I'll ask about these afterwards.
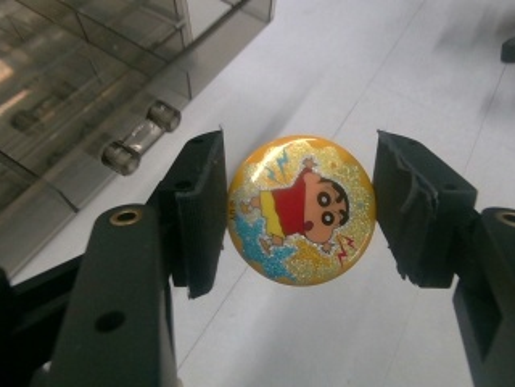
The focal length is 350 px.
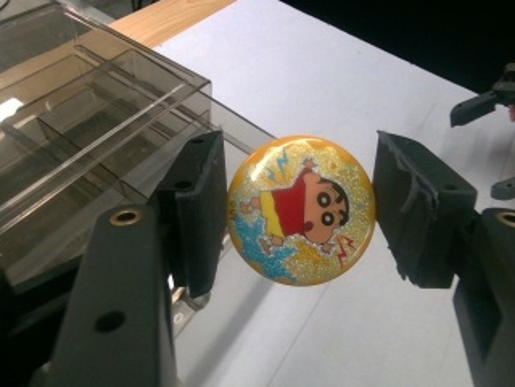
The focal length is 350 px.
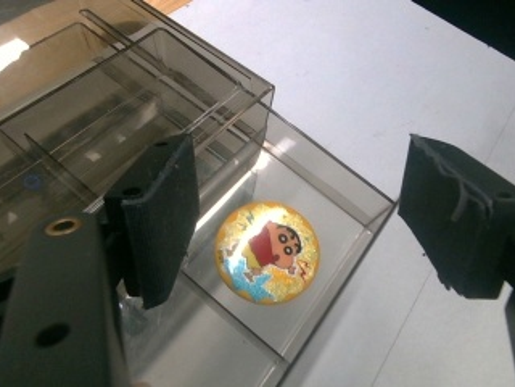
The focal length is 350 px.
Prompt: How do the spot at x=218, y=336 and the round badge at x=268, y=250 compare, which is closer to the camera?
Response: The round badge at x=268, y=250

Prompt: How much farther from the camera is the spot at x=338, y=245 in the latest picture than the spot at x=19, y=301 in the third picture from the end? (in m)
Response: 0.165 m

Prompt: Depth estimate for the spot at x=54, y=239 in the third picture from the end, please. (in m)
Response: Around 0.207 m

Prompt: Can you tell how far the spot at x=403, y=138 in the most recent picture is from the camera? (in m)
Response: Around 0.283 m

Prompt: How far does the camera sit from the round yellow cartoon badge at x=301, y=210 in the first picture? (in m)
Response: Around 0.089 m

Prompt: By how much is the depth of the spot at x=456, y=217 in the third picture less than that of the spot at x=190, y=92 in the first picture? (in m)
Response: 0.082 m

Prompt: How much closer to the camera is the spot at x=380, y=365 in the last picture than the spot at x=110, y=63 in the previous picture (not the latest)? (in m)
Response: 0.030 m

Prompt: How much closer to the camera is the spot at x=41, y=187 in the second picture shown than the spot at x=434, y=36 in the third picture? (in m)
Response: 0.195 m

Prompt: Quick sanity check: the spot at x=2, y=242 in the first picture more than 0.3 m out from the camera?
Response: No

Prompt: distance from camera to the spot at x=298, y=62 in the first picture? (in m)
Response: Around 0.287 m

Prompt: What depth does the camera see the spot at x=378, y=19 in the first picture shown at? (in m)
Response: Around 0.322 m

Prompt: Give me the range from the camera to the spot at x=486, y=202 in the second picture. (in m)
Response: Around 0.321 m

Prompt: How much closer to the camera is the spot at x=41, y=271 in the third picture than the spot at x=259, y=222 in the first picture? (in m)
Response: 0.024 m

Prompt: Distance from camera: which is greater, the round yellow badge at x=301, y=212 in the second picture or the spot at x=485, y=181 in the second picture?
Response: The spot at x=485, y=181 in the second picture

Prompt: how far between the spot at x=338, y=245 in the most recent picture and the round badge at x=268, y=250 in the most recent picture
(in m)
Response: Around 0.102 m

